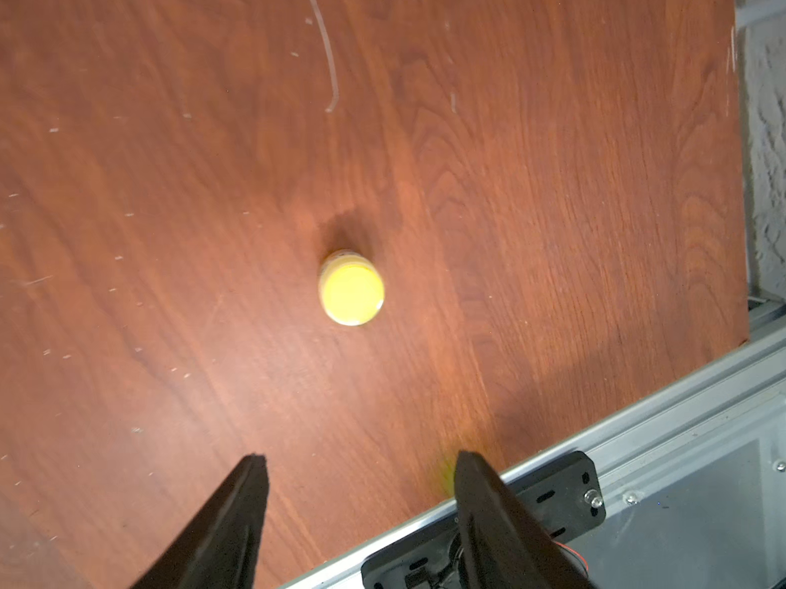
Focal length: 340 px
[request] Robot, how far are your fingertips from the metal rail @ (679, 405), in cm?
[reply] That's about 32.3 cm.
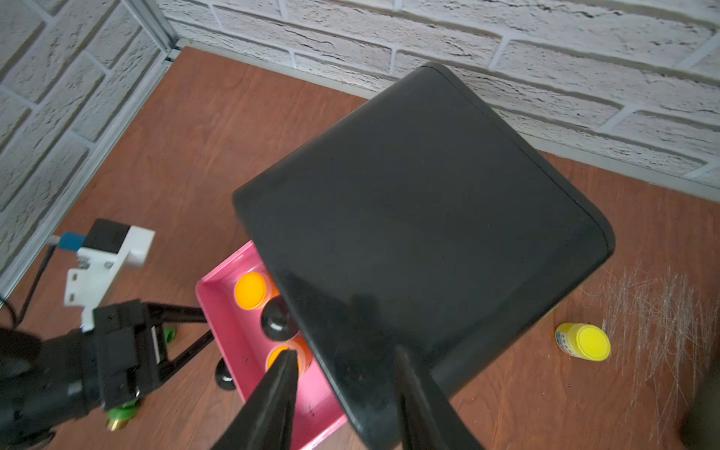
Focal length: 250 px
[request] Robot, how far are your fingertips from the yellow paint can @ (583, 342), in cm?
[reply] That's about 31.1 cm.
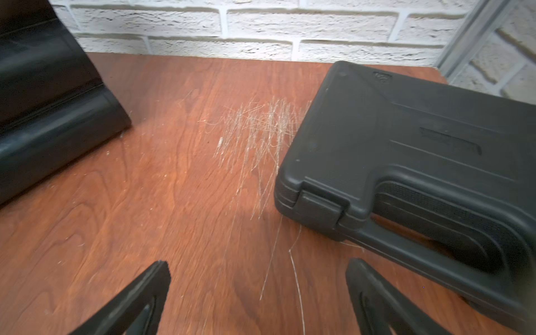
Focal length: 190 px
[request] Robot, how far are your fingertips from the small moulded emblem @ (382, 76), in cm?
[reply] That's about 22.2 cm.
